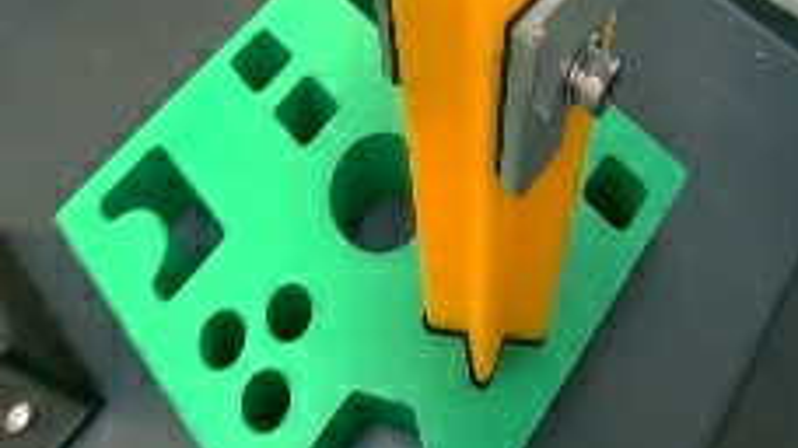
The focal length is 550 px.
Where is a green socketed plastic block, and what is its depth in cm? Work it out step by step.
Location: (232, 239)
Edges: (128, 144), (538, 426)
Size in the image = √((538 − 128)² + (426 − 144)²) = 498 px
Real size ≈ 23.0 cm
Distance = focal length × real size ÷ size in the image = 550 × 23.0 ÷ 498 = 25.4 cm
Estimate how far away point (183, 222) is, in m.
0.321
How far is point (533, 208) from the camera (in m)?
0.162
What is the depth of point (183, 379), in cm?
24.0
